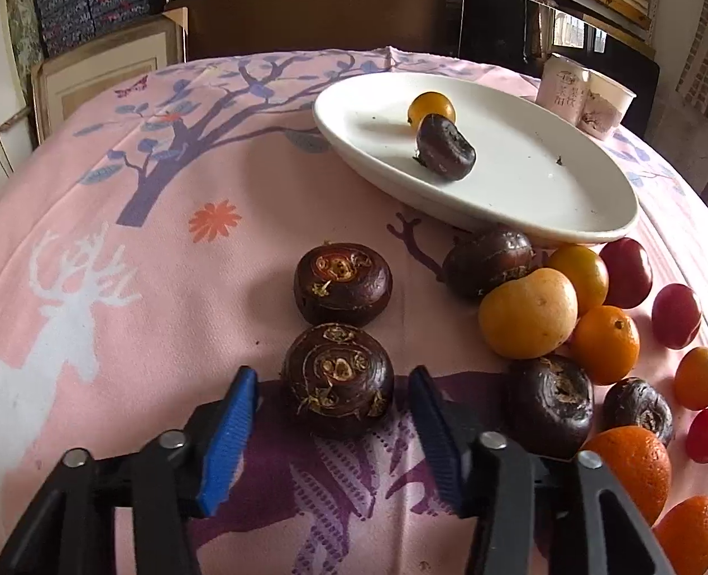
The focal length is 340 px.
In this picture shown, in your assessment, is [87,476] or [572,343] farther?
[572,343]

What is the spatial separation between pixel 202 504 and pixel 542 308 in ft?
0.40

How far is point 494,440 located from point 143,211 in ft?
0.72

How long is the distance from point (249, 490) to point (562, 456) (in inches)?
4.47

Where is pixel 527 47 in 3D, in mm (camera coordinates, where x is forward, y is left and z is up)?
(1758, -1265, 1688)

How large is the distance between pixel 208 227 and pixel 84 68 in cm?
118.0

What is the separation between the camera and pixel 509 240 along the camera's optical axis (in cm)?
12.8

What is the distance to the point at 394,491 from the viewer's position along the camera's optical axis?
4.06 inches

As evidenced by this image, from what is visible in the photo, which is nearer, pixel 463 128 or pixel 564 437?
pixel 564 437

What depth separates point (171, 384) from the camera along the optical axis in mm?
120

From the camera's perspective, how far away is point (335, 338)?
0.12 m

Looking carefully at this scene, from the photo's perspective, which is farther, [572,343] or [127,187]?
[127,187]

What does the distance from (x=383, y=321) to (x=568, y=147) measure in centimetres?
26.7

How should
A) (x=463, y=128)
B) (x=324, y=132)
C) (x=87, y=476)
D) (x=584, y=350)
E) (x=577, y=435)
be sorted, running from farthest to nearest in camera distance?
(x=463, y=128)
(x=324, y=132)
(x=584, y=350)
(x=577, y=435)
(x=87, y=476)

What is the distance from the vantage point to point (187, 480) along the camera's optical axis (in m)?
0.06

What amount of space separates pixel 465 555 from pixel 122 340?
0.544 ft

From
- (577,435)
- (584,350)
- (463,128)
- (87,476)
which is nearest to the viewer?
(87,476)

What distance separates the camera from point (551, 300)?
0.11m

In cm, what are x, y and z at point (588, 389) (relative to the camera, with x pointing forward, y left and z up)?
(11.0, -9.5, -4.0)

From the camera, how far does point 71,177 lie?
0.687 feet

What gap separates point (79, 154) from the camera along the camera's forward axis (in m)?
0.23

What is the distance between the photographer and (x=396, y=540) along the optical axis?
0.09m

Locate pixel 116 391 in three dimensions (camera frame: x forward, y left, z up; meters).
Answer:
(0.114, 0.098, -0.044)
